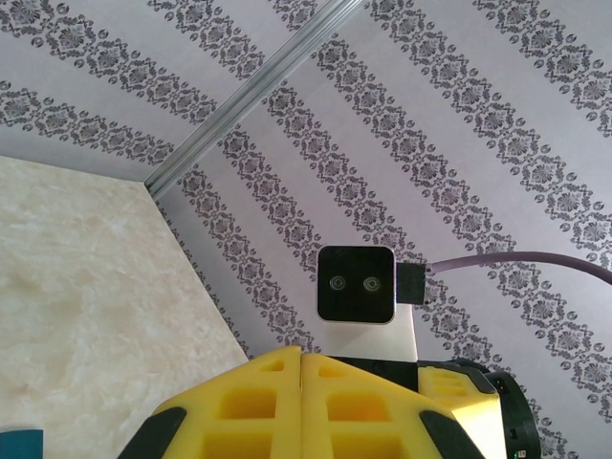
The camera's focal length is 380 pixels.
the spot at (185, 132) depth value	31.5 in
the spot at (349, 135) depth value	28.8 in
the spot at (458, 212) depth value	26.1 in
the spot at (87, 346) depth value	18.3 in
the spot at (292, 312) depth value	30.1 in
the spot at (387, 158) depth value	27.8 in
